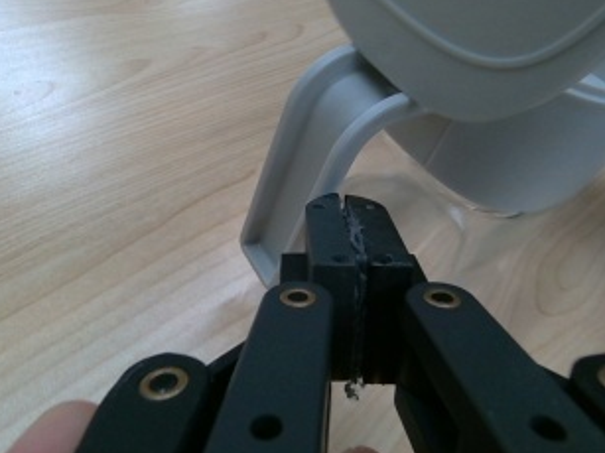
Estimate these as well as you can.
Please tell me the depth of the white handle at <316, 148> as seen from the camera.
11.8 centimeters or so.
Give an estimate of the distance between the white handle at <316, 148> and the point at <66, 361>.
I'd say 9.8 centimeters.
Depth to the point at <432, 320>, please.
I'd say 6.7 centimeters.
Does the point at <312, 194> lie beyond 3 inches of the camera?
Yes
